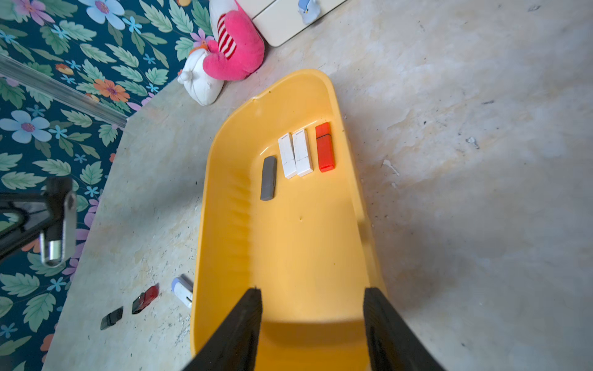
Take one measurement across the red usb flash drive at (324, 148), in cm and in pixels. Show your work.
Physical size ≈ 5.4 cm
Edge pixels: (321, 124), (327, 170)
Size in the image = √((327 − 321)² + (170 − 124)²) = 46 px
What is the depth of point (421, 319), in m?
0.15
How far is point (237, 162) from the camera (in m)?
0.26
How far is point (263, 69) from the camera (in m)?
0.35
